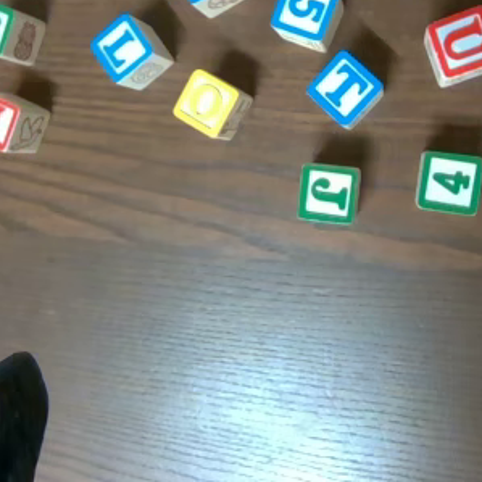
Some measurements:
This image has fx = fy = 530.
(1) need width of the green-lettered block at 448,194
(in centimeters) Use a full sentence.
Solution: The physical width of the green-lettered block at 448,194 comes out to 3.1 cm.
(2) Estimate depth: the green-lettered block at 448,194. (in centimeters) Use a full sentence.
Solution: From the lens, the green-lettered block at 448,194 is about 27.0 cm away.
